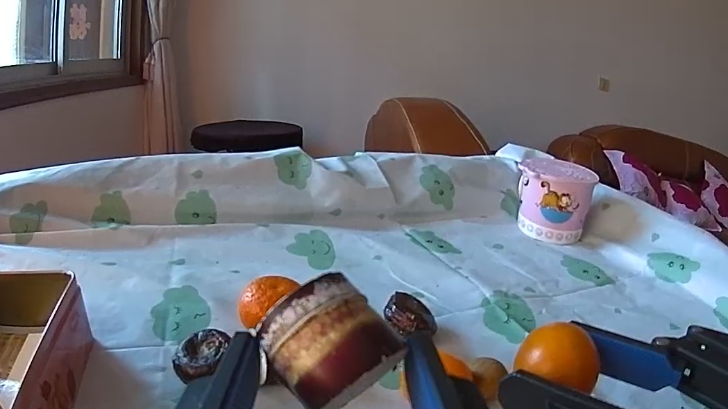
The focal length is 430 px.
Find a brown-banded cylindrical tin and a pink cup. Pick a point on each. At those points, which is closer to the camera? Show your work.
Brown-banded cylindrical tin: at (326, 342), depth ~ 10.2 cm
Pink cup: at (553, 188), depth ~ 43.0 cm
Comparison: 10.2 < 43.0
Closer: brown-banded cylindrical tin
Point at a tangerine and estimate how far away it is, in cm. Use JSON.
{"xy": [561, 354], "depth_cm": 12.9}
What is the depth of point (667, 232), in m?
0.389
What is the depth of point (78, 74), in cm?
158.9
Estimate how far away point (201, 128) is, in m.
2.142
